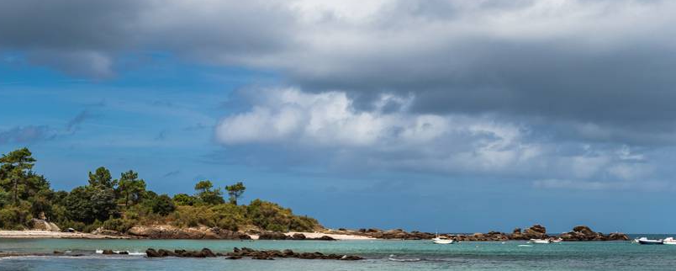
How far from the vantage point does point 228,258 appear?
69.9m

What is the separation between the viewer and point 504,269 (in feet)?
186

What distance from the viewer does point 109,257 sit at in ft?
219

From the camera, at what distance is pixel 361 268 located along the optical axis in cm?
5770

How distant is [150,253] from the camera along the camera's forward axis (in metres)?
70.7

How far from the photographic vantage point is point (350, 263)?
64.7m
